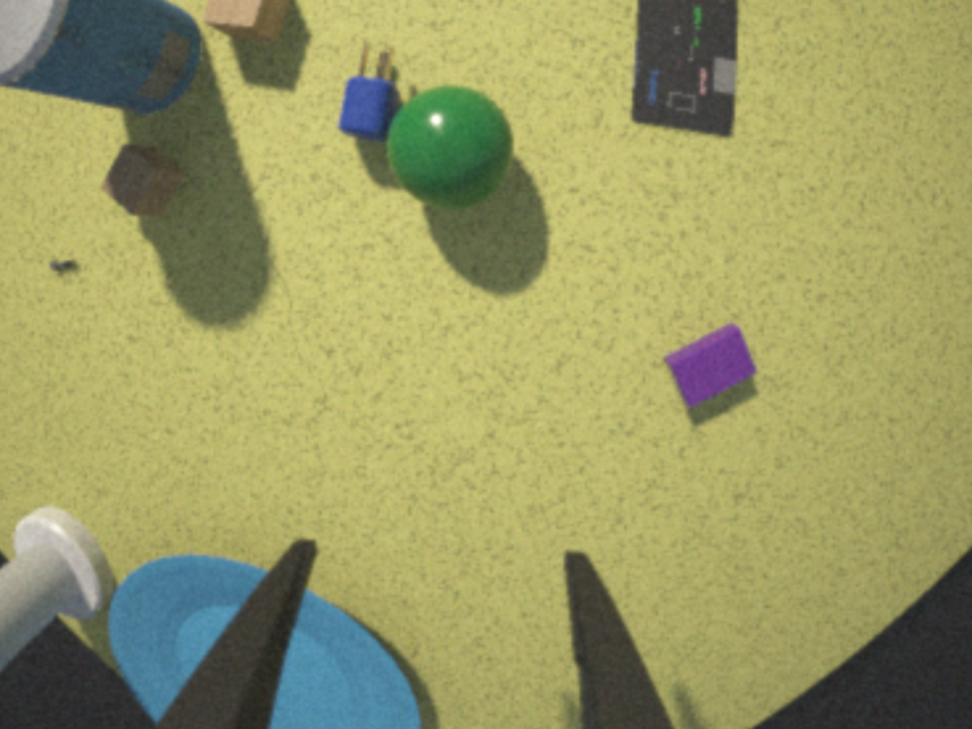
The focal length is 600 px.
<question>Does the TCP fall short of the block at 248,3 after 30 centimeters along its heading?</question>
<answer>No</answer>
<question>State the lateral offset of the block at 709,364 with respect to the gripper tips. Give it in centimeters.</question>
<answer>Right 12.0 centimeters</answer>
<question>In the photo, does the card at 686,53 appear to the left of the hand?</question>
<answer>No</answer>
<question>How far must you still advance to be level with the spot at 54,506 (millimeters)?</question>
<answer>152 millimeters</answer>
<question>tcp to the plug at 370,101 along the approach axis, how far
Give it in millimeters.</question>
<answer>179 millimeters</answer>
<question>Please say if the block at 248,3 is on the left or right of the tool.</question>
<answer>Left</answer>
